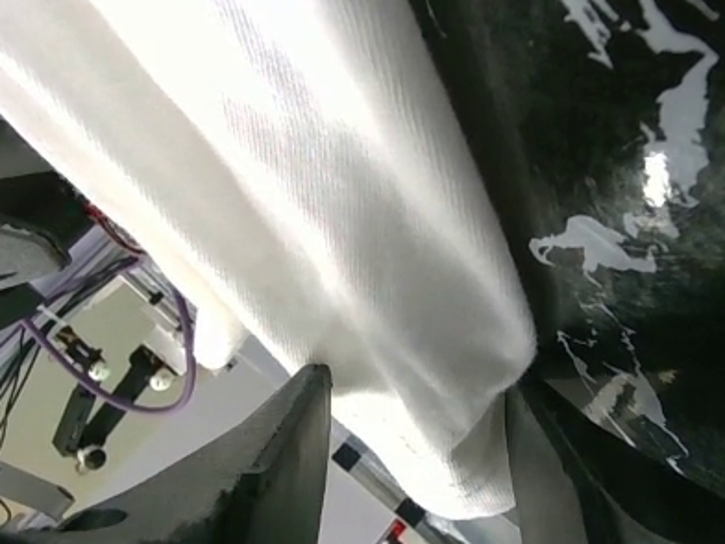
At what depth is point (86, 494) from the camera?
5.060 feet

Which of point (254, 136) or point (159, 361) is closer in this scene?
point (254, 136)

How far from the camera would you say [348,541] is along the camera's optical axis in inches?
90.02

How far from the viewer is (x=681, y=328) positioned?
0.086 meters

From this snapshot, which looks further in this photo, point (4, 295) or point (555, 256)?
point (4, 295)

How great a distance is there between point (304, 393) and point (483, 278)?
1.54 inches

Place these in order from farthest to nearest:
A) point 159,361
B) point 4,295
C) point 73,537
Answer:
1. point 159,361
2. point 4,295
3. point 73,537

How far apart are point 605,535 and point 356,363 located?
0.230 ft

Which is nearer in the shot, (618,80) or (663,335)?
(618,80)

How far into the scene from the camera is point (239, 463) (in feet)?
0.307

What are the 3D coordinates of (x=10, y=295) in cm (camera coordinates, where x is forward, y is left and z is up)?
(44.8, 20.8, -1.4)

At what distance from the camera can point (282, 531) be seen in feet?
0.323

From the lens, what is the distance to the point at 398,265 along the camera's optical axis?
10.9 cm

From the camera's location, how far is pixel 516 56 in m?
0.069

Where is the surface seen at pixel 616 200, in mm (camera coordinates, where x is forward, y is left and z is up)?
(75, -27, 8)

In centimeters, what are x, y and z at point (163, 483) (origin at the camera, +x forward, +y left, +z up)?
(8.8, 2.4, -2.5)

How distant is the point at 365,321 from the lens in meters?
0.120

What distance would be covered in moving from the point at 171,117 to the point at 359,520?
232.5 cm

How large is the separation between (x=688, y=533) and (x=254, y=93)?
0.073 metres

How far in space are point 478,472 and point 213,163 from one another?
81 mm

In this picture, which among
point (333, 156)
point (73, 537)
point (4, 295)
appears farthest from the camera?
point (4, 295)

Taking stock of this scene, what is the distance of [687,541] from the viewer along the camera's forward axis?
0.058 meters
